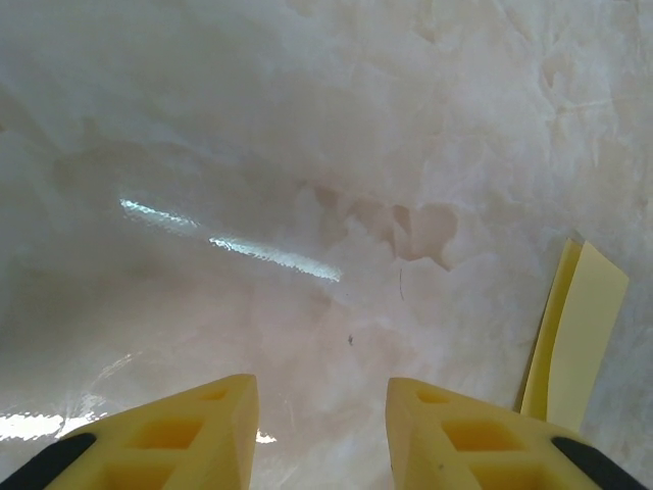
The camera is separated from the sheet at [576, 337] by ten inches.
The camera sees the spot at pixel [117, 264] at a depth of four inches.
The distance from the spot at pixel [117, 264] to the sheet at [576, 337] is eleven inches.
